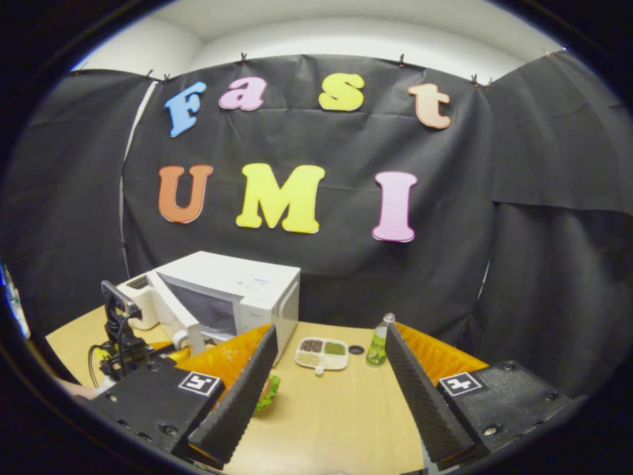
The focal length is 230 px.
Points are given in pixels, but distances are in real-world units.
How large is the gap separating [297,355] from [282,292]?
0.244m

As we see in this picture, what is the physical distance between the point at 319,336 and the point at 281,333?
0.675 feet

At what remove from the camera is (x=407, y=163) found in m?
0.791

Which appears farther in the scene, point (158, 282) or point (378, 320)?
point (378, 320)

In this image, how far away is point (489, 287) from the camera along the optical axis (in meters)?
0.700

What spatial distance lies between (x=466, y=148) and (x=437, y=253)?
1.719 feet

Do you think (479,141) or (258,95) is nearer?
(479,141)

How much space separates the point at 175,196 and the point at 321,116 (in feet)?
2.595

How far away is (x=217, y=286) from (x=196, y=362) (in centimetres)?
49.8

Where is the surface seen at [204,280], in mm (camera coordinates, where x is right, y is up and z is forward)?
(-313, -133, 560)

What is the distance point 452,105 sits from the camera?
689mm

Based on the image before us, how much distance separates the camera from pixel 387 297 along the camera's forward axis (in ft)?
2.873

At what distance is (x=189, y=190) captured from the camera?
907mm

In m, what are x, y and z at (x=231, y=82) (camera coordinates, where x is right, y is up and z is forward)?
(-0.431, 0.873, 0.797)

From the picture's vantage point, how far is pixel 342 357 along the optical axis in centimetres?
58.2

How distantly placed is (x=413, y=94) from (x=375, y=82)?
18.1cm

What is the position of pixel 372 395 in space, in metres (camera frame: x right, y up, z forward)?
(0.136, -0.452, 0.417)

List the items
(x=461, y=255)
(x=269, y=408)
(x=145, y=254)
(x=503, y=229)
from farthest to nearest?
(x=145, y=254) > (x=461, y=255) > (x=503, y=229) > (x=269, y=408)

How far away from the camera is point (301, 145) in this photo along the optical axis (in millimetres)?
857

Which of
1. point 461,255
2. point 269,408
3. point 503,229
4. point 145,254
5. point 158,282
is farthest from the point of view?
point 145,254

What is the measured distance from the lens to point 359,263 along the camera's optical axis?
87.7cm

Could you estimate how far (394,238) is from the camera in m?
0.838
